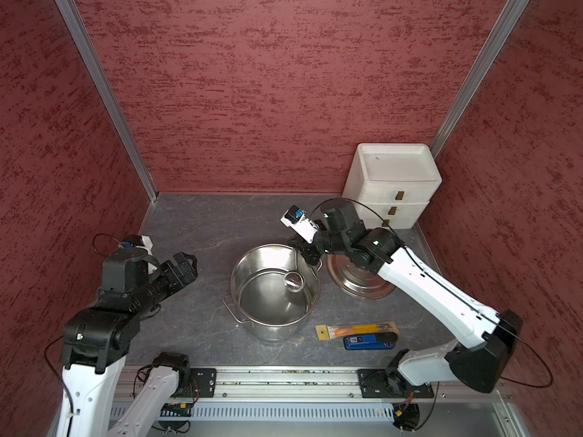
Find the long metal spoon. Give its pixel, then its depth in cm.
(210, 304), 90.5 cm
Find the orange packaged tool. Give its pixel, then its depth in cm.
(324, 333), 83.7 cm
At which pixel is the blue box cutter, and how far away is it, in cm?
(376, 340), 78.8 cm
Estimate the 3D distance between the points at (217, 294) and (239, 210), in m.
0.397
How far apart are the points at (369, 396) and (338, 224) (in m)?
0.525
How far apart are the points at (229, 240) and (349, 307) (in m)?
0.512
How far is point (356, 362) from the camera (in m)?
0.792
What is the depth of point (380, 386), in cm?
74.3
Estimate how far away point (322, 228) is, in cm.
67.3
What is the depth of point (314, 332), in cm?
84.2
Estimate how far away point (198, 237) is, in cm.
107.3
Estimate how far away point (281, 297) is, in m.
0.951
